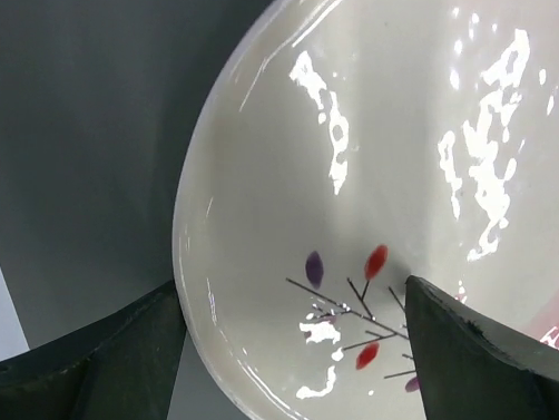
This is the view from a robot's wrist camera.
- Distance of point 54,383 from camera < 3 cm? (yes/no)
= No.
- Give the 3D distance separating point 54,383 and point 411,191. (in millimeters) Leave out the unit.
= 105
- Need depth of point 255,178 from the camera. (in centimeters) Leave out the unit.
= 13
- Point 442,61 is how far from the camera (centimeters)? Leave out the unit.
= 12
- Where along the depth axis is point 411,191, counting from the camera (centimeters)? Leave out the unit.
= 13
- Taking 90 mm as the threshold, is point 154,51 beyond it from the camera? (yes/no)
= Yes.
